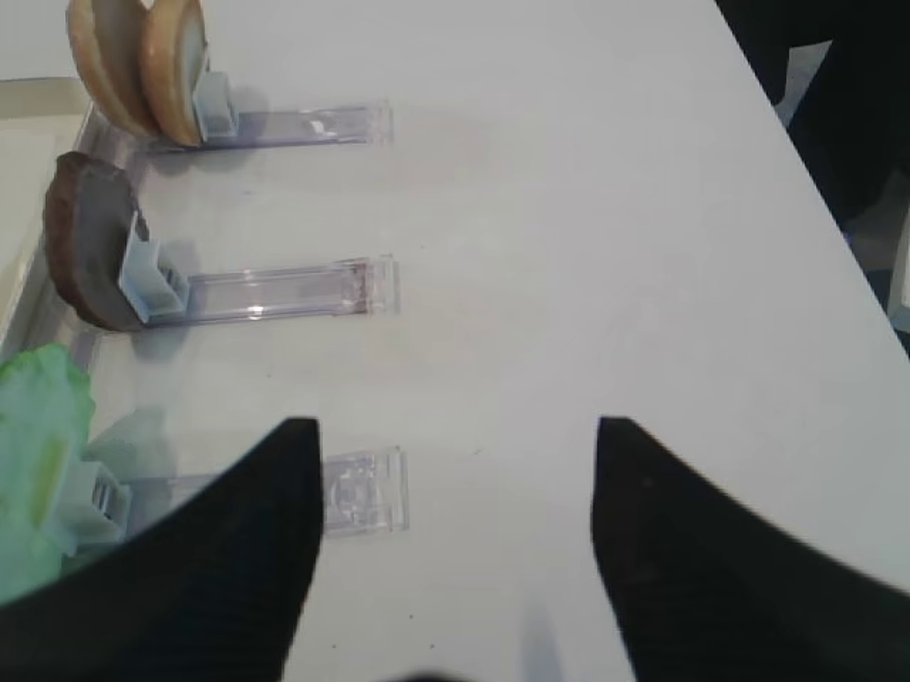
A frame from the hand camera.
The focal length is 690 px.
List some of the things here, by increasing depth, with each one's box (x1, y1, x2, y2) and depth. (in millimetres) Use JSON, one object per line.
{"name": "green plastic lettuce", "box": [0, 345, 95, 604], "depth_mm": 290}
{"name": "clear plastic strip", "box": [124, 448, 410, 540], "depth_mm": 326}
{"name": "toy bread slice", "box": [44, 152, 144, 331], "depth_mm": 331}
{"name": "toy bread slice", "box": [67, 0, 159, 136], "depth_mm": 394}
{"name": "clear plastic strip", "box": [148, 256, 398, 328], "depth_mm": 401}
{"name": "toy bread slice", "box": [139, 0, 206, 146], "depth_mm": 409}
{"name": "clear plastic strip", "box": [145, 101, 392, 153], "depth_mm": 491}
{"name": "white tray", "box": [0, 78, 88, 358], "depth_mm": 493}

